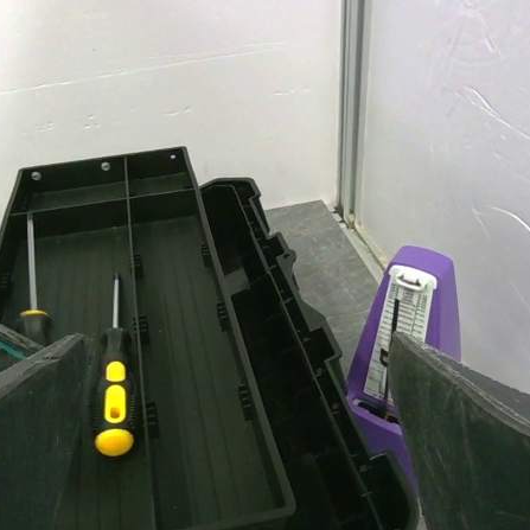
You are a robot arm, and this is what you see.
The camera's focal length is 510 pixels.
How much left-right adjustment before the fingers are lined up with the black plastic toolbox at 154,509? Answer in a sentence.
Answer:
It comes to 0.037 m left.
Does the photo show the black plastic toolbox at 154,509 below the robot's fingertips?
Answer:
Yes.
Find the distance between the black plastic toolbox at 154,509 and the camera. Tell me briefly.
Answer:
About 0.223 m from the camera.
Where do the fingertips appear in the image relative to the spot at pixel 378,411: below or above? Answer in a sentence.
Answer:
The fingertips appear above the spot at pixel 378,411 in the image.
